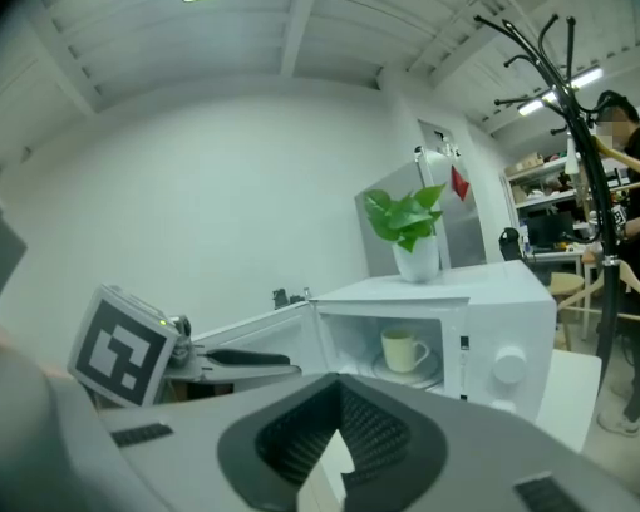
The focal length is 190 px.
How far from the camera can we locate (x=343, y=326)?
0.473 m

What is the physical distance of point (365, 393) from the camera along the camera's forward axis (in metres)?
0.075

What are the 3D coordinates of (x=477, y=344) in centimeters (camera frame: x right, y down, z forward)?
(17.8, 9.8, 15.8)

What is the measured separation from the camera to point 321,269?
1127 millimetres

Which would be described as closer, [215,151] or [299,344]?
[299,344]

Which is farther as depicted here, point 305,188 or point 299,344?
point 305,188

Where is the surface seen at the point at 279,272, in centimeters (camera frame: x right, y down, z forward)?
(-23.1, 9.4, 106.2)

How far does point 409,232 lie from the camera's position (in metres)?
0.307

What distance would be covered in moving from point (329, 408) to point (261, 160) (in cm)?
129.2

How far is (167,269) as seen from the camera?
909mm

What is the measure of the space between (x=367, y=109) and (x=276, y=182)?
107.9 centimetres

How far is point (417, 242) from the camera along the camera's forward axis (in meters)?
0.319

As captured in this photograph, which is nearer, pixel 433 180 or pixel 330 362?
pixel 330 362

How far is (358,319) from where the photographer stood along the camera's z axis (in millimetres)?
533

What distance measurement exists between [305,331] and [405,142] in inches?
64.70

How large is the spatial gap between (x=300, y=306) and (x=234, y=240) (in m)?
0.778

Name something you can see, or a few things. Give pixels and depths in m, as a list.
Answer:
- cup (400,349): 0.349 m

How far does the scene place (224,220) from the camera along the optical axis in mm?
1022
